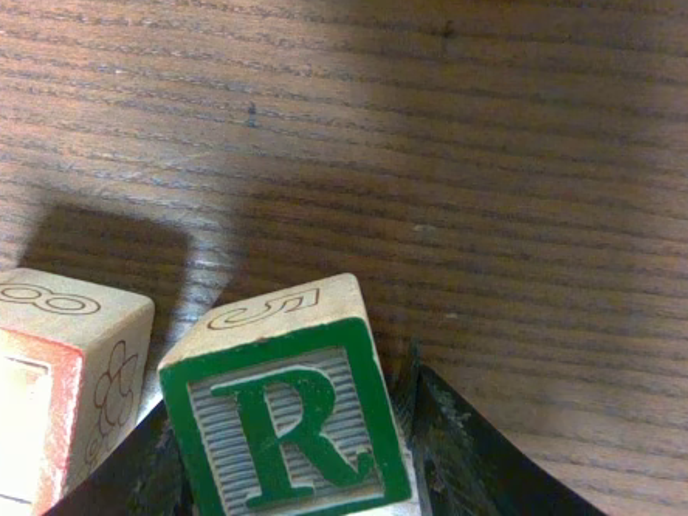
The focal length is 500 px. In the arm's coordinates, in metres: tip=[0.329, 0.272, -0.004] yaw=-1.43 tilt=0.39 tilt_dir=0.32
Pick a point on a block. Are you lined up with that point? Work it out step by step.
Block: pixel (273, 385)
Where the gripper would land: (292, 419)
Gap right in the picture ≈ -0.001 m
Gap up in the picture ≈ 0.016 m
Picture right, in the arm's axes = (cos(yaw), sin(yaw)) = (cos(-1.43), sin(-1.43)) = (0.140, -0.990)
Picture up, in the arm's axes = (-sin(yaw), cos(yaw)) = (0.990, 0.140)
Move = gap right · picture right + gap up · picture up = -0.001 · (0.140, -0.990) + 0.016 · (0.990, 0.140) = (0.016, 0.003) m
Goal = tip + move = (0.329, 0.272) + (0.016, 0.003) = (0.345, 0.275) m
Distance to move = √(0.016² + 0.003²) = 0.016 m
Lined up (within 0.02 m)? 0.016 < 0.02, so yes
